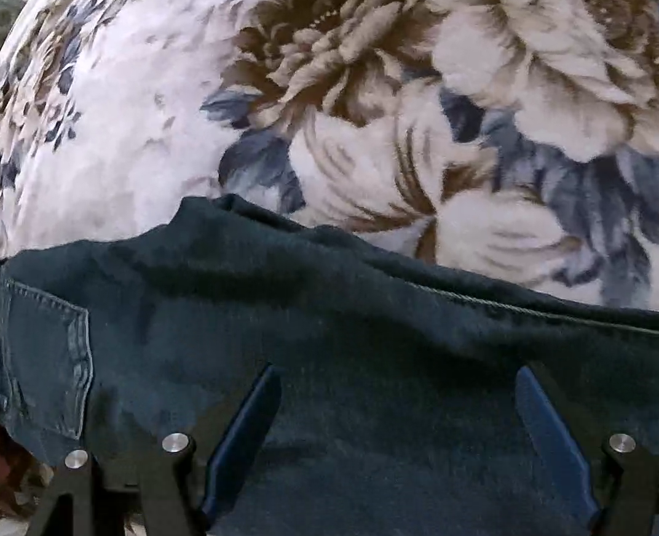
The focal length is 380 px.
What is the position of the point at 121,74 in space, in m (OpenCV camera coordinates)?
(-0.196, -0.168, 0.269)

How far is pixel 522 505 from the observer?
0.126 meters

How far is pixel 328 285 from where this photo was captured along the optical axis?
16.7 cm

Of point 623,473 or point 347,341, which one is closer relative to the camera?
point 623,473

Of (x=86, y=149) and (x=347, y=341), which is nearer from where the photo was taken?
(x=347, y=341)

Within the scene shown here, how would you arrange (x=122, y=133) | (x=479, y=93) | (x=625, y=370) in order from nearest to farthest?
(x=625, y=370) < (x=479, y=93) < (x=122, y=133)

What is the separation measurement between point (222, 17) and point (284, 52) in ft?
0.281

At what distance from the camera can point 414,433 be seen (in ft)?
0.486

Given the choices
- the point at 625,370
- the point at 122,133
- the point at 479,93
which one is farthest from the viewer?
the point at 122,133

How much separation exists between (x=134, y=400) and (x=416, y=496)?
160 millimetres

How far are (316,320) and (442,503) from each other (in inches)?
3.98

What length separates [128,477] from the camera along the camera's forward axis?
0.071 m

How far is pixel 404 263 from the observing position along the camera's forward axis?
0.174m

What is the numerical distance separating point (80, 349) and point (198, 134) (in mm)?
163

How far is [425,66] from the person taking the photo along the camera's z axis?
0.620ft

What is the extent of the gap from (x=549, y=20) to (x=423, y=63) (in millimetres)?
93

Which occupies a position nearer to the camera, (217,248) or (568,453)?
(568,453)

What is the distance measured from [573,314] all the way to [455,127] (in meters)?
0.114

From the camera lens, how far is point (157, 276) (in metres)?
0.198

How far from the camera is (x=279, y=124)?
8.30 inches

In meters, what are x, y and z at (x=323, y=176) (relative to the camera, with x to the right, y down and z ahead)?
(-0.004, -0.049, 0.199)

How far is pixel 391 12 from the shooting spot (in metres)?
0.199

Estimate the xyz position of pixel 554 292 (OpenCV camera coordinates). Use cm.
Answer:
(11.0, 1.2, 16.1)
